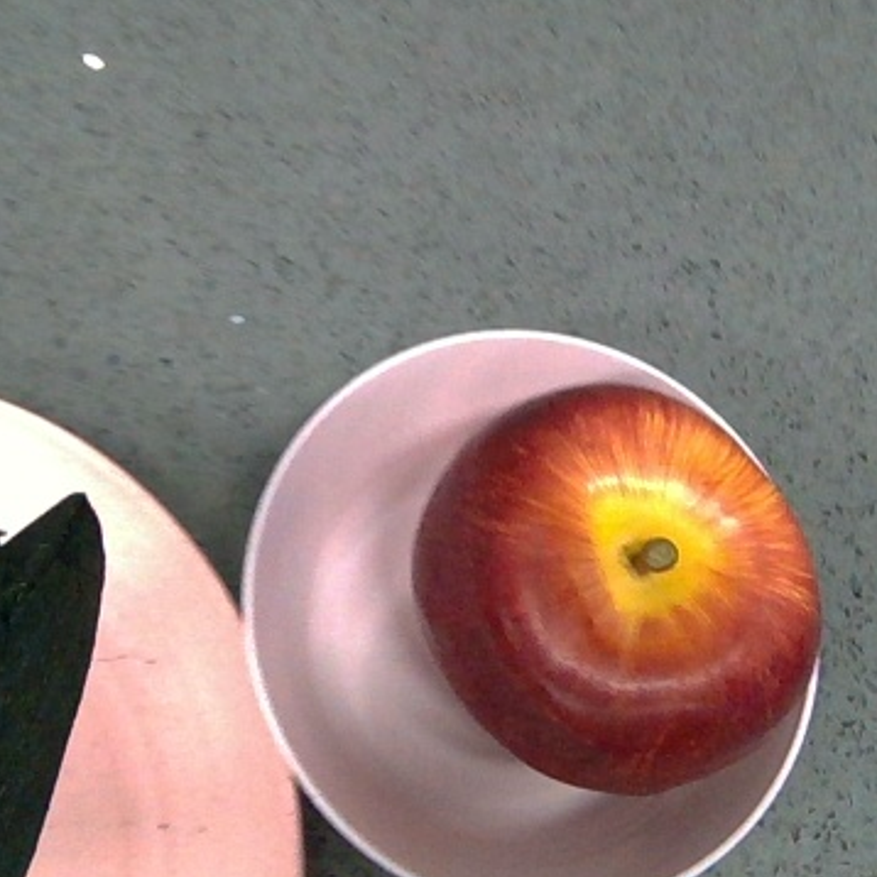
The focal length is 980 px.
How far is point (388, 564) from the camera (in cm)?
24.5
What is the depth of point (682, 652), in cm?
17.4
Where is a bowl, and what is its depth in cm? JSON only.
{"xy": [376, 736], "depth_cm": 22.0}
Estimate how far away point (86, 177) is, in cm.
30.4
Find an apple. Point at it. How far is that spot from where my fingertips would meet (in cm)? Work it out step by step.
Where the fingertips would meet: pixel (509, 530), depth ≈ 10.2 cm
Apple: pixel (616, 584), depth ≈ 17.9 cm
Forward = object depth - fingertip depth = 17.9 - 10.2 = 7.7 cm
Right of the fingertips ≈ 2.7 cm
Down from the fingertips ≈ 2.4 cm
Distance = √(forward² + right² + down²) = √(7.7² + 2.7² + 2.4²) = 8.5 cm
